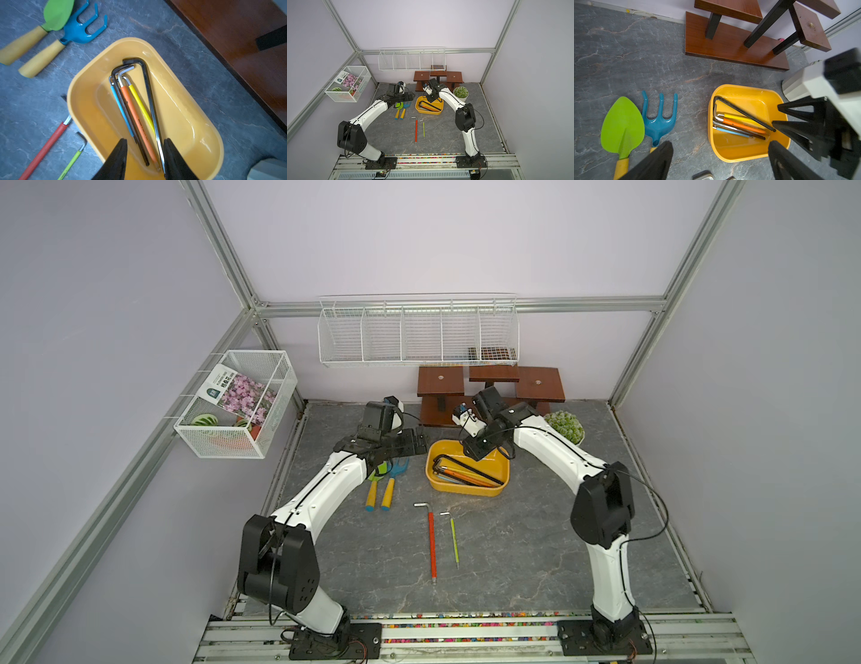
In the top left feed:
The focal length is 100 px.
Would the tool's pointing direction hit within 2 cm of the orange-sleeved key @ x=132, y=107?
A. Yes
B. No
B. No
How much do I need to move up or down, in my own frame, to center the gripper on the thinner dark key @ x=144, y=155?
A. down: 12 cm
B. up: 12 cm
A. down: 12 cm
Can you tell me the distance from the gripper's fingers to the blue-sleeved key @ x=121, y=109?
A. 23 cm
B. 12 cm
C. 77 cm
D. 42 cm
B. 12 cm
The large black hex key @ x=150, y=99, relative to the gripper: left side or right side?
A. left
B. right
B. right
How far must the end effector move forward until its tips are level with the yellow-sleeved key @ x=140, y=106?
A. 21 cm
B. 11 cm
B. 11 cm
Are you pointing at the yellow-sleeved key @ x=140, y=106 closely enough that the miss is under 2.7 cm?
A. Yes
B. No
B. No
